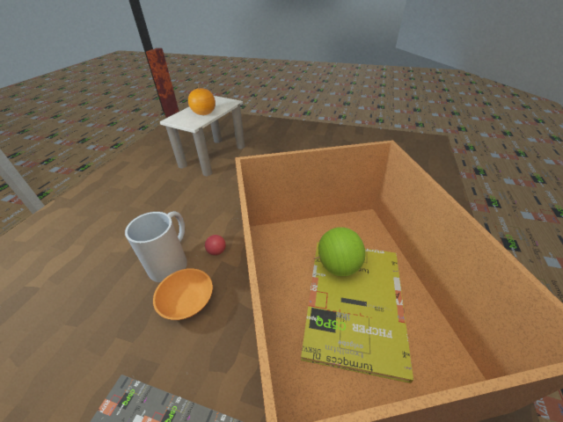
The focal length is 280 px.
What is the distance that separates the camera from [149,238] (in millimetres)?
505

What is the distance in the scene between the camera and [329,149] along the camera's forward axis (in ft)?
1.657

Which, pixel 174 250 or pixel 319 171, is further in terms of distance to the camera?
pixel 319 171

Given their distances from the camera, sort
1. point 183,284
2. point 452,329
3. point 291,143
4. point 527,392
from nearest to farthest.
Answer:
point 527,392, point 452,329, point 183,284, point 291,143

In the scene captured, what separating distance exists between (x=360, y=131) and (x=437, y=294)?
63.1 cm

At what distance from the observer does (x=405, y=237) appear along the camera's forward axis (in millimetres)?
516

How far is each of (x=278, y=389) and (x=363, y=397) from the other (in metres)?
0.111

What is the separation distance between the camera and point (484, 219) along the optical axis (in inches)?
62.83

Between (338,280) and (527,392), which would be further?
(338,280)

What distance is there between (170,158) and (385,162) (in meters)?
0.605

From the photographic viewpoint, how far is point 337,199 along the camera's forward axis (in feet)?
1.934

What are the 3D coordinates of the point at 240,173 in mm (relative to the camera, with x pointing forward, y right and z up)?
(451, -67, 61)

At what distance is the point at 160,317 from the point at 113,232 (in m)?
0.254

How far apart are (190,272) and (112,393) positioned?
190 mm

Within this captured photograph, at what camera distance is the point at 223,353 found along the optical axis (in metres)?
0.403

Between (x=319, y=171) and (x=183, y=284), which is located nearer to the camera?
(x=183, y=284)

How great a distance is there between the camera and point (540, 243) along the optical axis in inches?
57.28

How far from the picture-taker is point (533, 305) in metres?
0.292

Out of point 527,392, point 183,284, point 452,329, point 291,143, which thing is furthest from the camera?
point 291,143

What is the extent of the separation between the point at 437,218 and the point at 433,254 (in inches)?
2.47

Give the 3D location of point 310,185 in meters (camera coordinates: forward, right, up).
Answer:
(0.551, 0.057, 0.052)

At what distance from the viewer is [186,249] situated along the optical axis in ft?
1.819

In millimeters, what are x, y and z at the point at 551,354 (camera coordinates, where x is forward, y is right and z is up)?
(281, 275, -147)
